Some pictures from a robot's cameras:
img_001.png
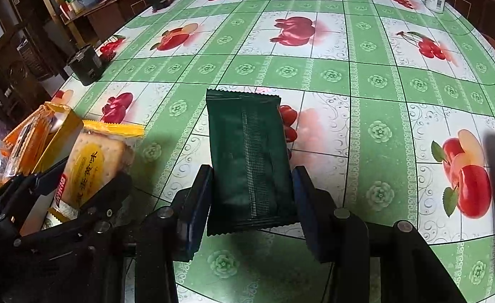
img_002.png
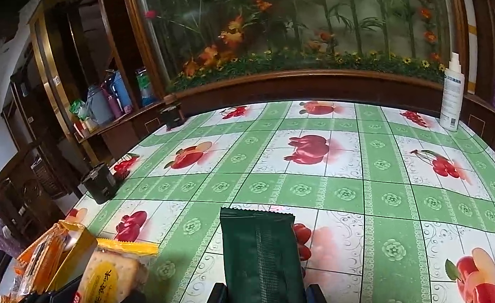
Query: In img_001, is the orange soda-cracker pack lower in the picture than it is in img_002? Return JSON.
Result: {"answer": "no"}
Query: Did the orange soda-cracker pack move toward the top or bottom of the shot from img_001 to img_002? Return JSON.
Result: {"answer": "bottom"}
